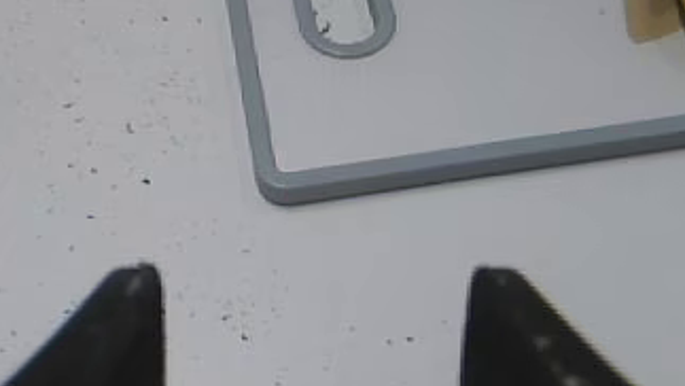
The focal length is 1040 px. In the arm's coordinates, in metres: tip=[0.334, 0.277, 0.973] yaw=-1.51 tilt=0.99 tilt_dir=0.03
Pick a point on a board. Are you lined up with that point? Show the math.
Board: at (244, 15)
Going straight down, the gripper lands: below the picture
Offset right in the picture ~ -0.014 m
Offset up in the picture ~ 0.217 m
Picture right, in the arm's axes = (cos(yaw), sin(yaw)) = (cos(-1.51), sin(-1.51)) = (0.061, -0.998)
Picture up, in the arm's axes = (-sin(yaw), cos(yaw)) = (0.998, 0.061)
Move = offset right * picture right + offset up * picture up = -0.014 * (0.061, -0.998) + 0.217 * (0.998, 0.061) = (0.216, 0.027) m
New position = tip + move = (0.334, 0.277) + (0.216, 0.027) = (0.550, 0.304) m
Length of the move = sqrt(0.216**2 + 0.027**2) = 0.218 m
Lined up (within 0.02 m)? 0.218 >= 0.02, so no
